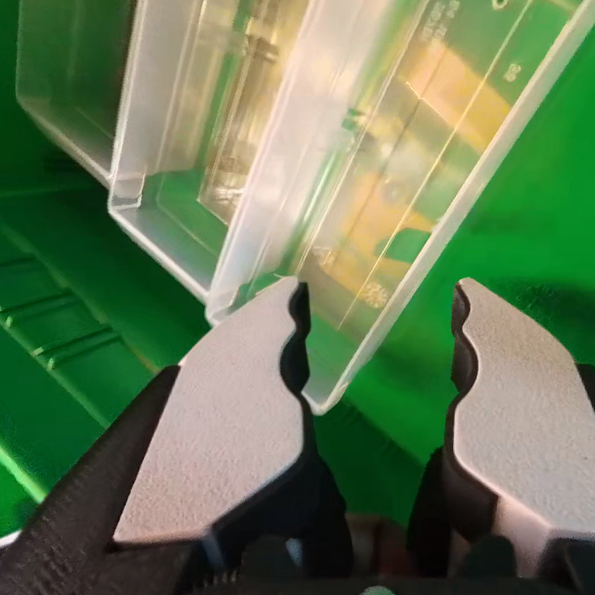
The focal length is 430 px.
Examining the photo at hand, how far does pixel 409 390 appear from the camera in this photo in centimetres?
17.6

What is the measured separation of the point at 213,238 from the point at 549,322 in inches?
5.43

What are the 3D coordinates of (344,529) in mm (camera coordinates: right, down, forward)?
(18, 82, 149)

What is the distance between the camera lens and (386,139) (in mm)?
150

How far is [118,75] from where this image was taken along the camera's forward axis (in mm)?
212

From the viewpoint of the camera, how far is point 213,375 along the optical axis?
9.5cm

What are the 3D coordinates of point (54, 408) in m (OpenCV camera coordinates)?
(-0.079, 0.038, 0.166)

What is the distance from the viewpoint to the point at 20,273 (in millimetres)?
200

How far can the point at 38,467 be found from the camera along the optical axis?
152mm

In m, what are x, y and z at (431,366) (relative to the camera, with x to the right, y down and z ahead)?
(0.055, 0.028, 0.166)

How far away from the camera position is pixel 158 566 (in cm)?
6.1

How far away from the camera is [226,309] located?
17.6cm

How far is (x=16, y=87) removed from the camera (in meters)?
0.197
